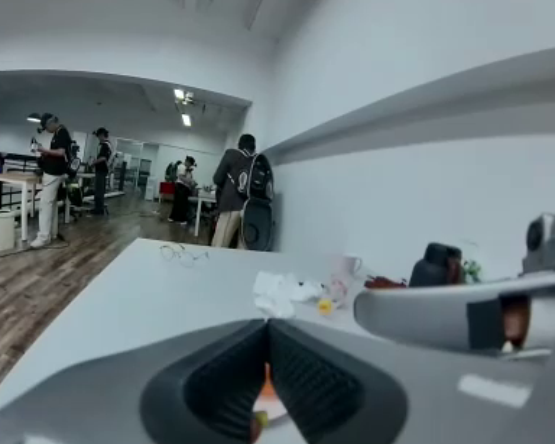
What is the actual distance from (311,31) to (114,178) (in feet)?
14.64

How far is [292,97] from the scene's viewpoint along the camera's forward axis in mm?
1659

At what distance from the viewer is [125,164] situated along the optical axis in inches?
149.70

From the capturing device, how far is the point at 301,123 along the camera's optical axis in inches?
57.61

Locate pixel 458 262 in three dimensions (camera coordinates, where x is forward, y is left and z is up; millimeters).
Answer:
(405, -395, -91)

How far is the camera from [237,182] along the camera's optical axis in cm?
169.8

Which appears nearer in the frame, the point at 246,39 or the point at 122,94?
the point at 246,39

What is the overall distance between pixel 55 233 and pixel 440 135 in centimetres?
341.6

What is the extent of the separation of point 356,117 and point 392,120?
0.19m

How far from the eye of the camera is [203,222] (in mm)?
4068

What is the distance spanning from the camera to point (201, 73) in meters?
2.04

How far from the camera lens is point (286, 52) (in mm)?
1898

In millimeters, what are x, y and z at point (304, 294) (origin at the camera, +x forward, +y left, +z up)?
(537, -68, -182)

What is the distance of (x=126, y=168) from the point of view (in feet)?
12.70

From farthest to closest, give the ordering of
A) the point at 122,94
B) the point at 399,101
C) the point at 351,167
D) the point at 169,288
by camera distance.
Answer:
the point at 122,94 → the point at 351,167 → the point at 399,101 → the point at 169,288

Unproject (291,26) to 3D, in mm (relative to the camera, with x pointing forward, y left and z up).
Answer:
(1871, -192, 2112)

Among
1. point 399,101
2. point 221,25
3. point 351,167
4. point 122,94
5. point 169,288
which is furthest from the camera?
point 122,94

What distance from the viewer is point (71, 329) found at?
0.24m

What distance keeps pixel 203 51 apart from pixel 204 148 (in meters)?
2.36

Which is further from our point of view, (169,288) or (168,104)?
(168,104)

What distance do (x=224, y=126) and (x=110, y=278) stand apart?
4363 mm

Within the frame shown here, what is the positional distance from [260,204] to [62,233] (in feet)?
8.57

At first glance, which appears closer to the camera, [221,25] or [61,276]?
[61,276]
